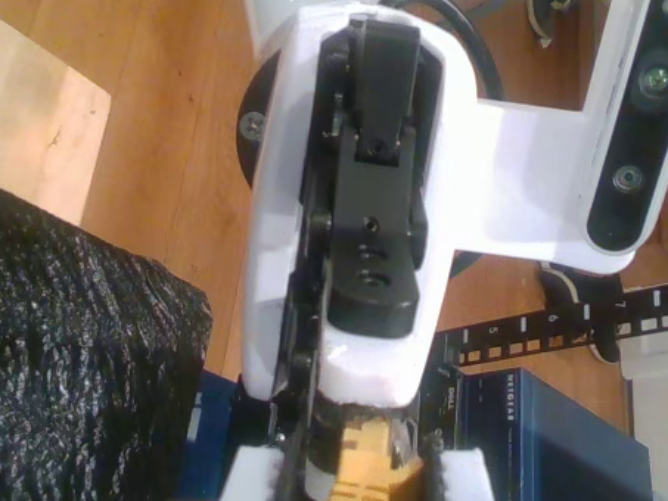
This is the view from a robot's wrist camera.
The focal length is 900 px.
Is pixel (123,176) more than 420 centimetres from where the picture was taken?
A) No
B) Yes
A) No
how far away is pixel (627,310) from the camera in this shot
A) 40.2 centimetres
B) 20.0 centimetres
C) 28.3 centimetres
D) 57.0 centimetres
D) 57.0 centimetres
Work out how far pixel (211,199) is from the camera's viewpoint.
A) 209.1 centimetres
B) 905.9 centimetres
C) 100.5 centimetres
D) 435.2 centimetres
A) 209.1 centimetres
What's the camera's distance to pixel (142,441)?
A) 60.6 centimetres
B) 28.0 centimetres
A) 60.6 centimetres
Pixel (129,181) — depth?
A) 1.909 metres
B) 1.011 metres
A) 1.909 metres
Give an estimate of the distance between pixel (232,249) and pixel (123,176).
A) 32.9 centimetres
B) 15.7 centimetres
A) 32.9 centimetres
